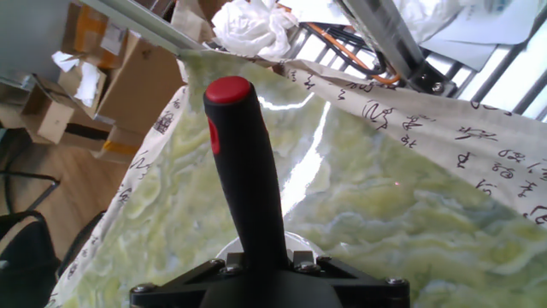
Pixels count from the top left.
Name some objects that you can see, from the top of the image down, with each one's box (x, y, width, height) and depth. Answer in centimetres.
1. crumpled white plastic bag: [212, 0, 85, 57]; 54.3 cm
2. white paper sheet: [435, 0, 104, 44]; 40.9 cm
3. cardboard box: [61, 3, 66, 65]; 143.0 cm
4. white paper sheet: [100, 20, 27, 36]; 148.4 cm
5. cardboard box: [59, 33, 125, 101]; 161.8 cm
6. white paper sheet: [421, 37, 76, 34]; 42.2 cm
7. white paper sheet: [51, 51, 28, 22]; 165.5 cm
8. cardboard box: [58, 61, 49, 58]; 168.5 cm
9. white paper sheet: [74, 62, 26, 45]; 158.8 cm
10. cardboard box: [21, 75, 91, 76]; 158.8 cm
11. cardboard box: [0, 103, 25, 25]; 187.9 cm
12. cardboard box: [91, 126, 53, 37]; 180.2 cm
13. black chair: [0, 211, 61, 97]; 147.7 cm

